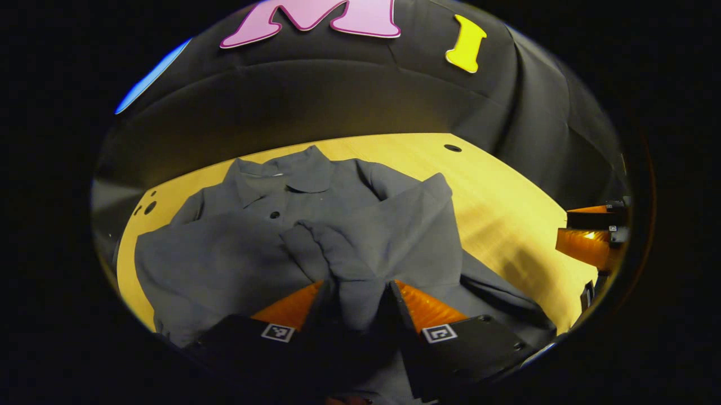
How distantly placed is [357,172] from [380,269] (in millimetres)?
195

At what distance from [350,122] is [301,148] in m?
0.14

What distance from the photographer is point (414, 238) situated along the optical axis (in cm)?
17.1

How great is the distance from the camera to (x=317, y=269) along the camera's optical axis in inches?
5.87

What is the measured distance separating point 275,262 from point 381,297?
0.11 meters

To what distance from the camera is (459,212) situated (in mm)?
250

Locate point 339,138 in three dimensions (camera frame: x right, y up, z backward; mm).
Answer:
(-51, 205, -441)

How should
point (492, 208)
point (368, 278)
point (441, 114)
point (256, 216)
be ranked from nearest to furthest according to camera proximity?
point (368, 278)
point (256, 216)
point (492, 208)
point (441, 114)

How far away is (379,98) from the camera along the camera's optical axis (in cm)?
36.2

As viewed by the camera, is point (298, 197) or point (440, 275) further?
point (298, 197)

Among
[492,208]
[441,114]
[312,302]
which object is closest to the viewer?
[312,302]

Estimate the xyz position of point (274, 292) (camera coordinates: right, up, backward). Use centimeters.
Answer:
(-7.5, -8.7, -13.0)

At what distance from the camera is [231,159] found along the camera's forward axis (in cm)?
36.2

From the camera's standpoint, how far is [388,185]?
25.7 cm

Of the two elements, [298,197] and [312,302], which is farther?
[298,197]

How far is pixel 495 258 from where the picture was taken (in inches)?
7.22

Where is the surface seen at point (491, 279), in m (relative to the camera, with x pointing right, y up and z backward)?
(0.139, -0.087, -0.137)

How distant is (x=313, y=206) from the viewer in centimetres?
23.3

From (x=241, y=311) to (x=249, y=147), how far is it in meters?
0.40

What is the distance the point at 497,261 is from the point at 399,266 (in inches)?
5.94

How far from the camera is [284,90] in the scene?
26.6 cm

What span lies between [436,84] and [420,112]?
0.11 metres

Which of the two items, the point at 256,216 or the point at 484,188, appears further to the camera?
the point at 484,188
